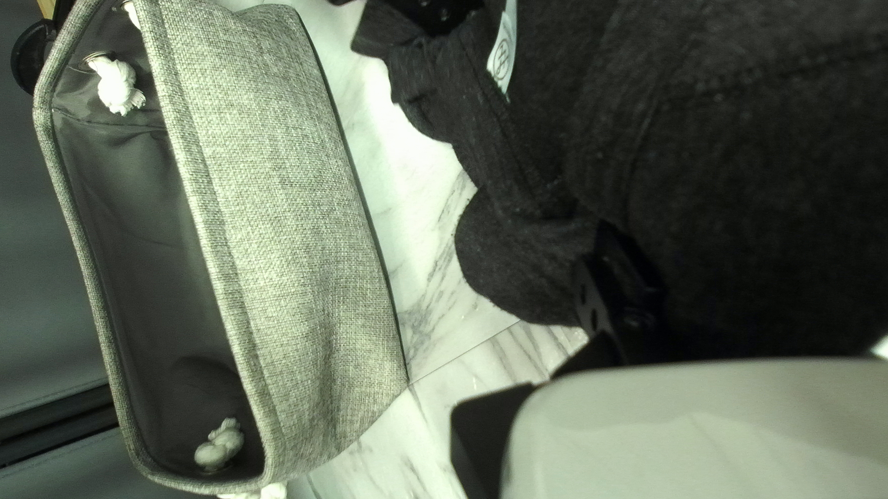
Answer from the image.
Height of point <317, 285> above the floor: 64 mm.
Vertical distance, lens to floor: 246 mm.
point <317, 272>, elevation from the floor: 63 mm.
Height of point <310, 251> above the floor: 65 mm.
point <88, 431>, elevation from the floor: 89 mm.
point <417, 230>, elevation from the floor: 0 mm.
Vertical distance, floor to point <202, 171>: 106 mm.
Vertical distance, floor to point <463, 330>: 0 mm.
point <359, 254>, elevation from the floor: 30 mm.
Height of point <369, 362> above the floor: 26 mm.
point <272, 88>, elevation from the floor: 59 mm.
